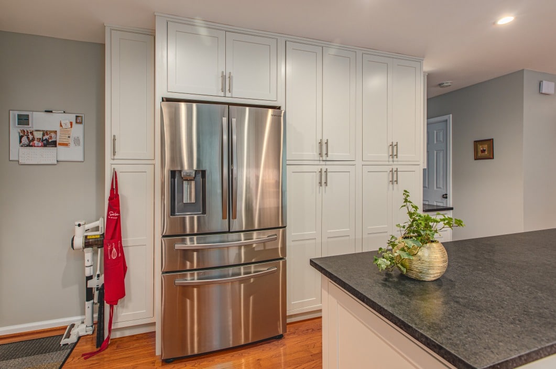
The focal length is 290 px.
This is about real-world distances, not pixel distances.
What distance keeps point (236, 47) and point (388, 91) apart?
153 cm

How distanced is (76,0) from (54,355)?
8.23ft

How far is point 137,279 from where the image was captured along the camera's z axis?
2367mm

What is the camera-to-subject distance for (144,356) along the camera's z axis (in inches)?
83.2

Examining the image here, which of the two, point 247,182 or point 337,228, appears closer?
point 247,182

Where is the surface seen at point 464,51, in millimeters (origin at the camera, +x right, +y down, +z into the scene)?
(1832, -1304, 2828)

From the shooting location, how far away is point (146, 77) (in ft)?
7.79

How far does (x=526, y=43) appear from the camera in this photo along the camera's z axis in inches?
104

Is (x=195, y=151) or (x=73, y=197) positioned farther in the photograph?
(x=73, y=197)

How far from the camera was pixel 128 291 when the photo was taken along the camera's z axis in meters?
2.35

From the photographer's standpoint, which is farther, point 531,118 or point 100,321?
point 531,118

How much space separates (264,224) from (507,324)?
1.62m

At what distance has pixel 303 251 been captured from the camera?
2.55 meters

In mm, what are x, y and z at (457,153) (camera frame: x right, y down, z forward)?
(2530, -432, 4055)

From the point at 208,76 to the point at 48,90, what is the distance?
1463mm

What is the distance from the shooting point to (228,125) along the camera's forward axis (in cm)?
210

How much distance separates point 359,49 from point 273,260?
82.0 inches

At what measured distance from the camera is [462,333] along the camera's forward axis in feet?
2.37

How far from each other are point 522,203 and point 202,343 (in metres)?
3.66

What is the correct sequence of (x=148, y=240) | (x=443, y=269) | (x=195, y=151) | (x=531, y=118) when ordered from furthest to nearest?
(x=531, y=118) > (x=148, y=240) > (x=195, y=151) > (x=443, y=269)

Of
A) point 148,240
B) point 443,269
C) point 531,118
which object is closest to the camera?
point 443,269

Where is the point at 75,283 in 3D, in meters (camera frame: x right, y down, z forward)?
(-1.79, 0.87, 2.55)

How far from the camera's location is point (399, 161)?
2.92 m
